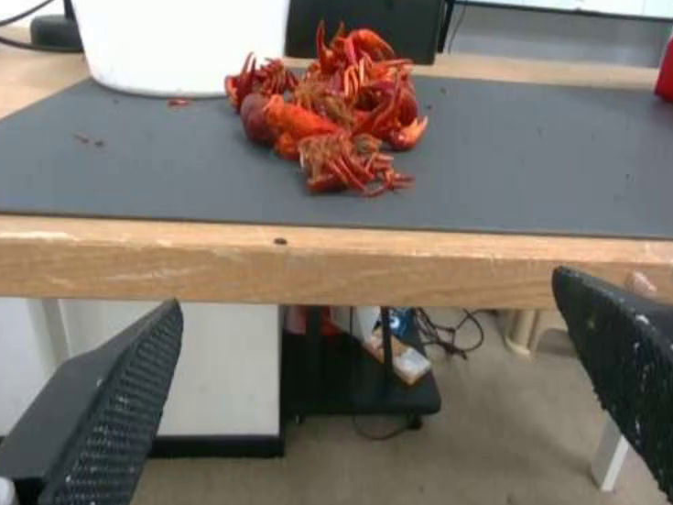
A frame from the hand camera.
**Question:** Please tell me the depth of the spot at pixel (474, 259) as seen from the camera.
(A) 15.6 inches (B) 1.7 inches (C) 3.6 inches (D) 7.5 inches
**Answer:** D

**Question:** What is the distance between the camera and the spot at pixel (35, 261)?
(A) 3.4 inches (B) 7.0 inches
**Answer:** B

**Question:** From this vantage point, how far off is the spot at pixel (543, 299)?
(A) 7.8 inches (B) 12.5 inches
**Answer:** A

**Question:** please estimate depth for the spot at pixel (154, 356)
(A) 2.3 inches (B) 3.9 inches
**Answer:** B

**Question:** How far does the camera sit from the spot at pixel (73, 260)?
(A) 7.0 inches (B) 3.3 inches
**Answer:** A

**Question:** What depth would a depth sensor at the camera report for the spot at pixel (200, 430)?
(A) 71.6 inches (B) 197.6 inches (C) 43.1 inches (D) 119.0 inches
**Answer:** C

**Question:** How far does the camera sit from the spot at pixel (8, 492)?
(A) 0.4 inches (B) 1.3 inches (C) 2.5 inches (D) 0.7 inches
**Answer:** C

